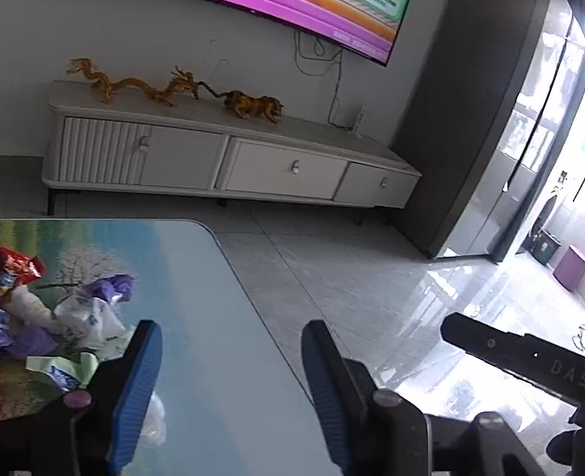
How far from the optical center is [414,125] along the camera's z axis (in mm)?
2061

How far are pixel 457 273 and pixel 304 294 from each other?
1.211 m

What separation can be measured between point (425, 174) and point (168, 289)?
1.886 m

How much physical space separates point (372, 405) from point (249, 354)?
0.328 metres

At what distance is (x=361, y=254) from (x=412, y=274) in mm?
303

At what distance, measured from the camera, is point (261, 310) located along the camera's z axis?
1.154m

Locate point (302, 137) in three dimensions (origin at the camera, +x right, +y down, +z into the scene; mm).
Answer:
(46, -410, 1474)

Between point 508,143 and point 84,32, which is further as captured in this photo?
point 508,143

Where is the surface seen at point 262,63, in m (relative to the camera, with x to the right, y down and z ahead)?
(-0.109, -0.749, 1.460)

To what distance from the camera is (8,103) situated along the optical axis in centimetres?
99.0

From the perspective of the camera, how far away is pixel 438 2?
171.4cm

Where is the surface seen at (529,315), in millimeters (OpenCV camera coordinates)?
(1583, 499, 2025)

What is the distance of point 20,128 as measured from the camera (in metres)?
1.074

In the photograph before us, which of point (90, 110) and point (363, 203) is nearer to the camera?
point (90, 110)

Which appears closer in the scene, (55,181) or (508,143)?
(55,181)

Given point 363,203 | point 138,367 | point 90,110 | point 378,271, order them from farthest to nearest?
point 363,203 → point 378,271 → point 90,110 → point 138,367

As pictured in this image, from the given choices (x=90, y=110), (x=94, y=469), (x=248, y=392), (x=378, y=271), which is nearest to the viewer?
(x=94, y=469)

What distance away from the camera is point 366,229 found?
199.1 centimetres

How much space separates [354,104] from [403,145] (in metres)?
0.459

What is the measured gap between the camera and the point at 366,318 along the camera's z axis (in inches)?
52.91

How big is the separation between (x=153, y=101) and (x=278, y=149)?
520mm

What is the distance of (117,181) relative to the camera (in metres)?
1.150

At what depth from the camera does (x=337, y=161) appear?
5.326ft
